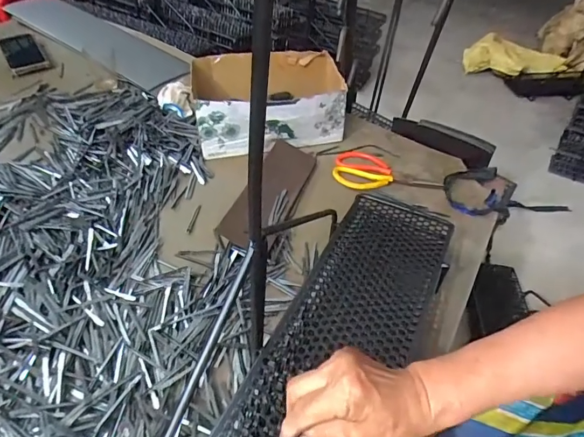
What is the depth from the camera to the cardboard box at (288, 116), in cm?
83.1
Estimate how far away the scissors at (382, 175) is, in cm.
77.2
